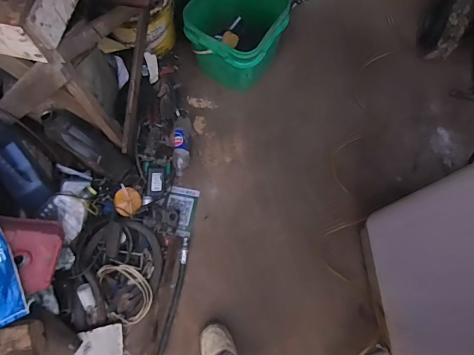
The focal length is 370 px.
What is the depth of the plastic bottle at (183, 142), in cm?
137.6
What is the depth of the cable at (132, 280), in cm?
118.8
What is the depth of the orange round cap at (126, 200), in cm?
127.2
